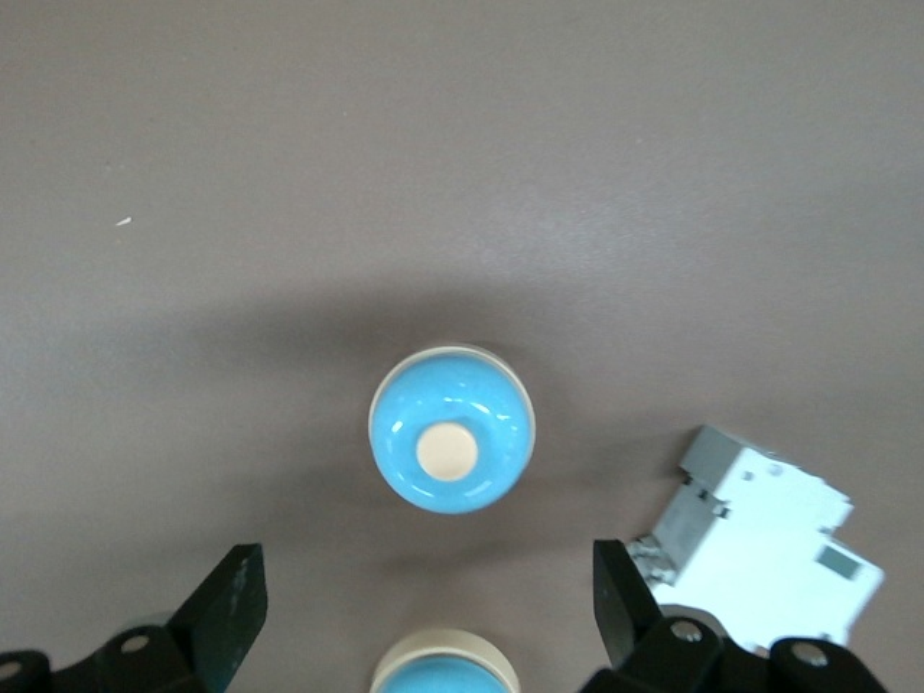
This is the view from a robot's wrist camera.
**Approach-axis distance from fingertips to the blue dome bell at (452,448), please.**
2.3 centimeters from the fingertips.

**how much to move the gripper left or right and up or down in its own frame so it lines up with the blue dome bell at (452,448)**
Move 0.7 centimeters to the right and 2.4 centimeters up.

